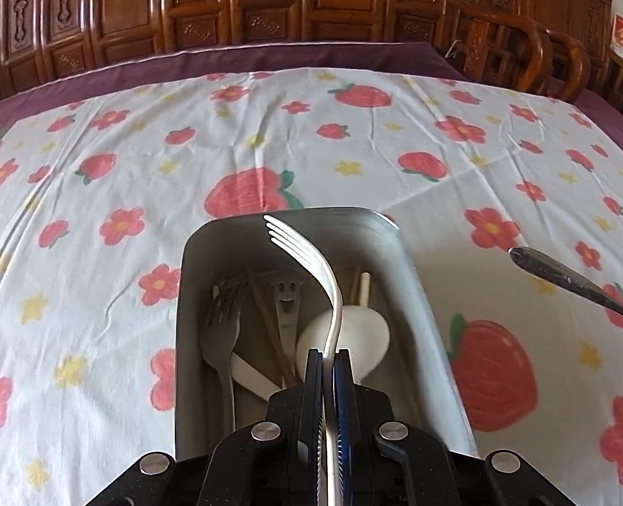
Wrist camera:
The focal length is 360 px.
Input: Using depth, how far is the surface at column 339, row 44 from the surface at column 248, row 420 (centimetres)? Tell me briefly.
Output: About 104.9 centimeters.
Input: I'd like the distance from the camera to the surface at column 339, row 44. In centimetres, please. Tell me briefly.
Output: Roughly 94.0 centimeters from the viewpoint.
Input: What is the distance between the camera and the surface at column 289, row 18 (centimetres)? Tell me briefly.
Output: 94.9 centimeters.
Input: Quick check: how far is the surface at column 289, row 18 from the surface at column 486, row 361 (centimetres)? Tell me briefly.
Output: Roughly 111.1 centimeters in a straight line.
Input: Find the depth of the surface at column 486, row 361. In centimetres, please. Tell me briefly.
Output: 20.3 centimeters.
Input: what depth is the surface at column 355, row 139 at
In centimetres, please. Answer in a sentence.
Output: The depth is 36.6 centimeters.
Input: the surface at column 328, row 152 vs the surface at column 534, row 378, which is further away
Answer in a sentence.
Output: The surface at column 328, row 152, it's more distant.
